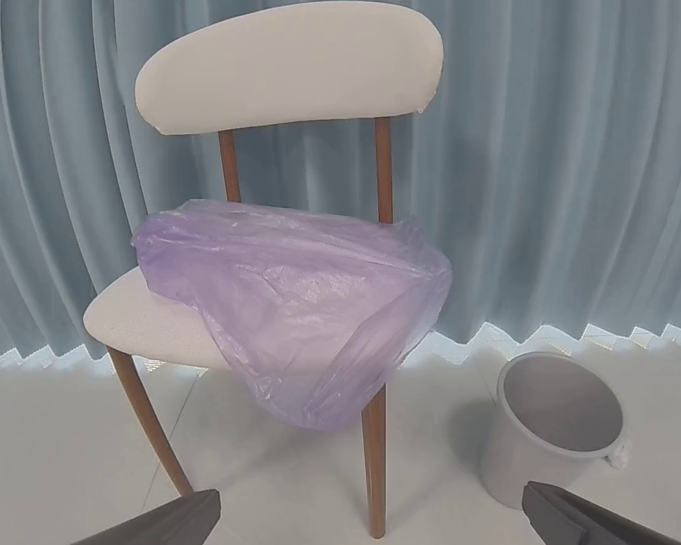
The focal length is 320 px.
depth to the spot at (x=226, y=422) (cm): 69.3
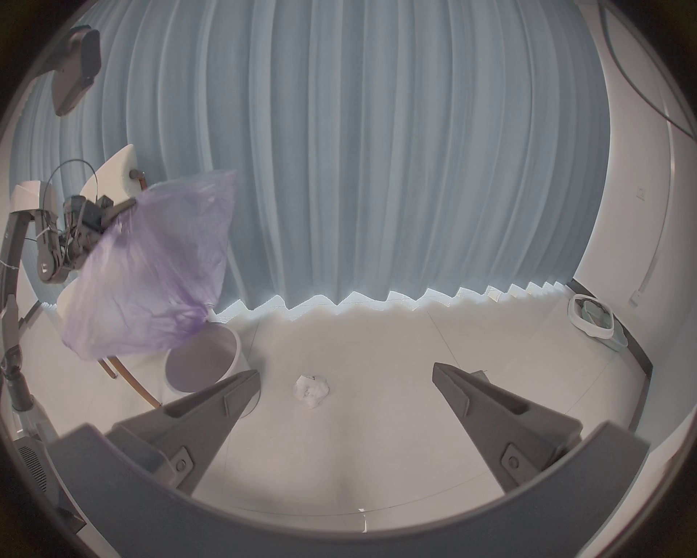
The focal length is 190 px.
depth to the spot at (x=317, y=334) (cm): 74.4
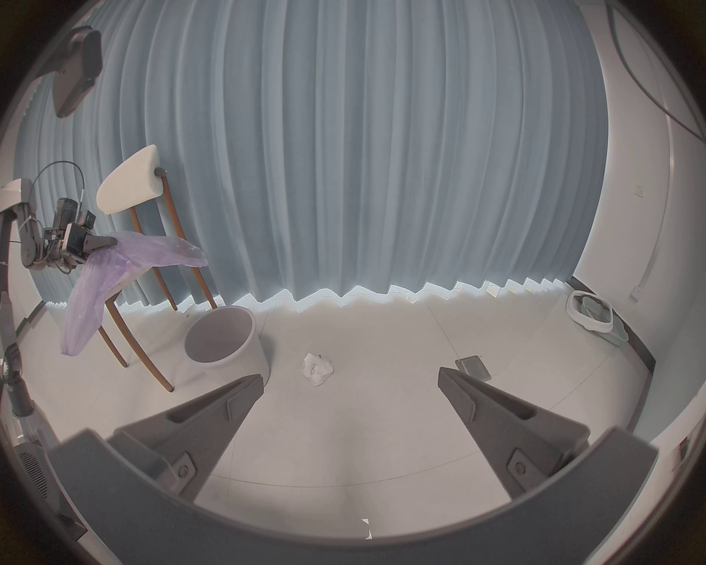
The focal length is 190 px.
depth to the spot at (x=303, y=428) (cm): 45.6
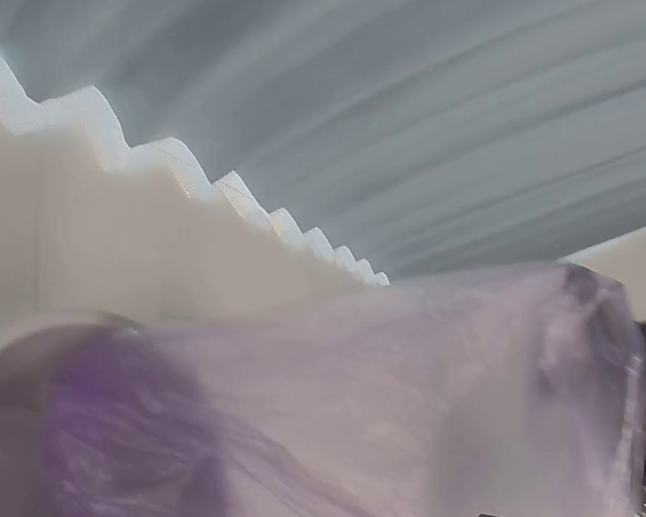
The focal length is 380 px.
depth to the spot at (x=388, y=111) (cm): 82.9
